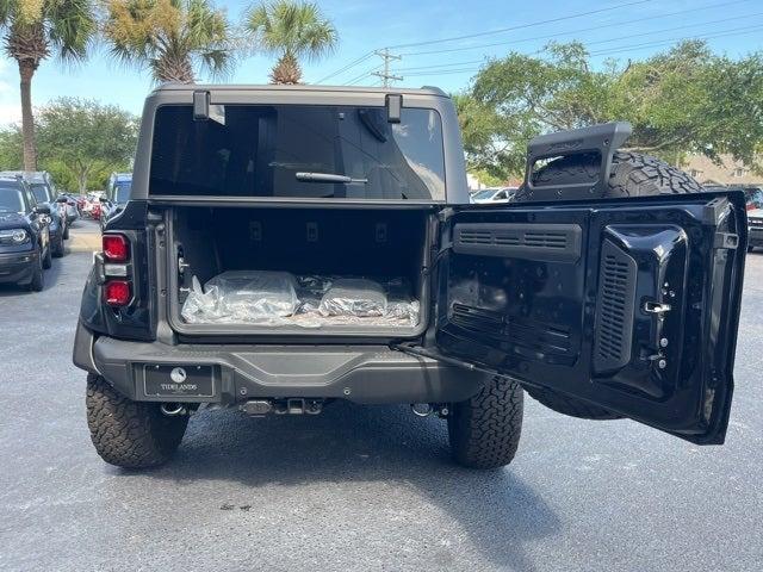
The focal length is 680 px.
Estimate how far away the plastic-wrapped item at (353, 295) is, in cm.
381.2
